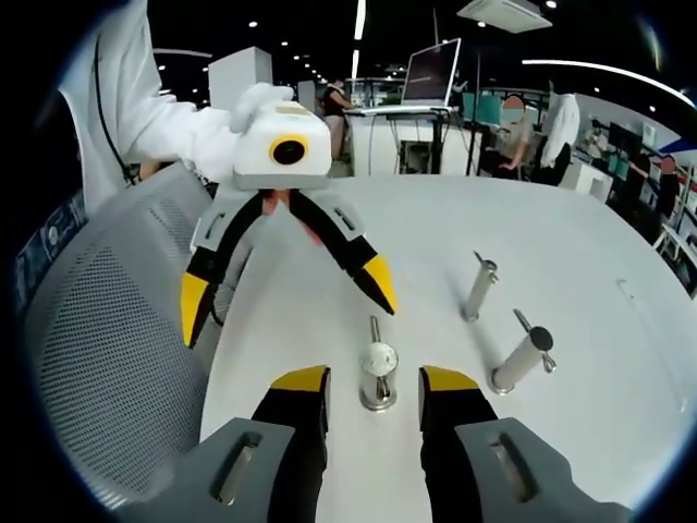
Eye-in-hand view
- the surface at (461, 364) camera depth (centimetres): 16.3
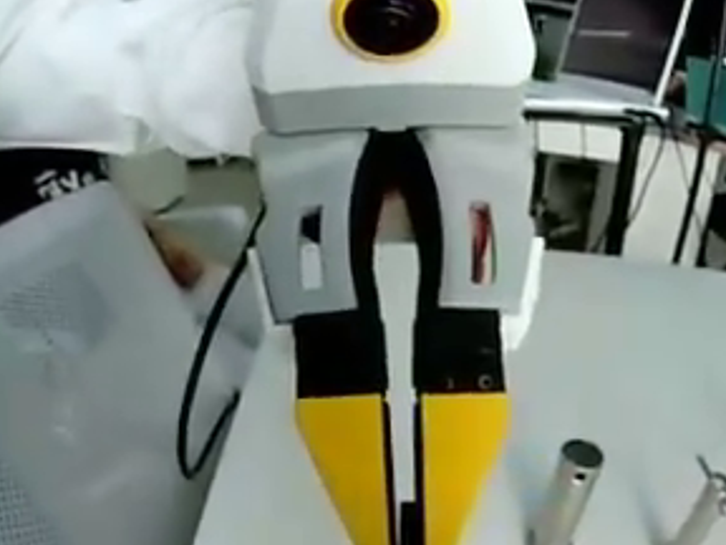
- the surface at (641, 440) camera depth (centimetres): 29.6
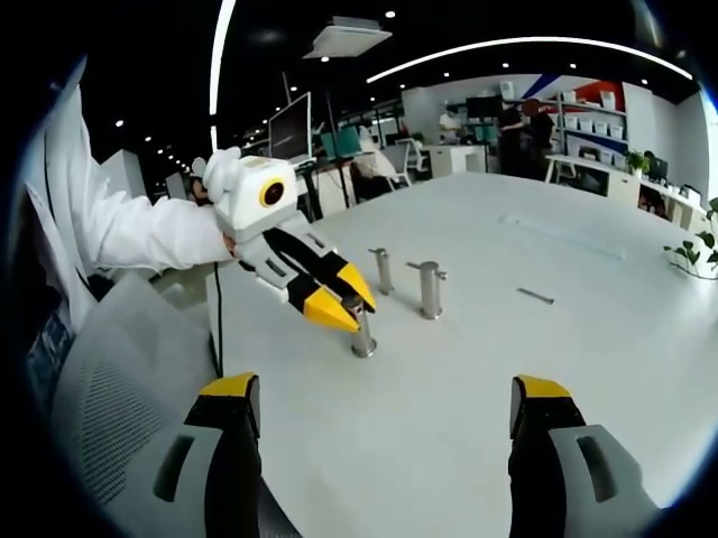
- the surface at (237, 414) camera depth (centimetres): 6.9
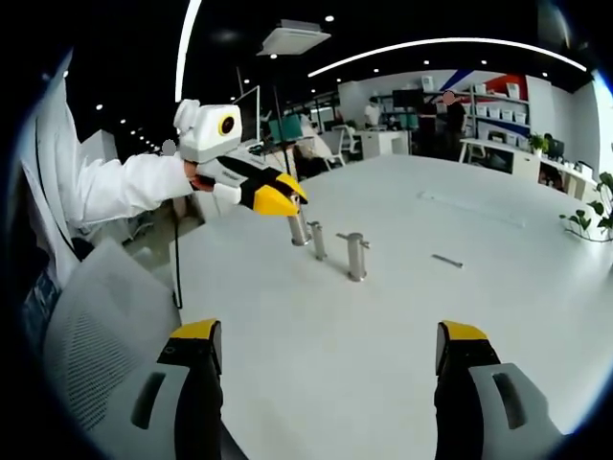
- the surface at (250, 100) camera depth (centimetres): 66.6
